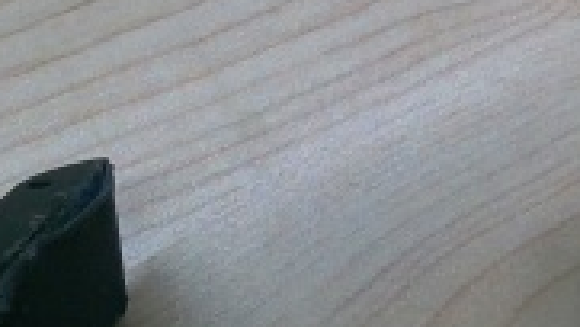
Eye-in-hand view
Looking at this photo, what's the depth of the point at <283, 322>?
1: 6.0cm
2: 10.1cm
2

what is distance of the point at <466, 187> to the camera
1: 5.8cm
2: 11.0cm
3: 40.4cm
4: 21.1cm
2

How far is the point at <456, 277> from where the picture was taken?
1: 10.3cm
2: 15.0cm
1

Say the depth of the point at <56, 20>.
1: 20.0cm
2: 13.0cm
2

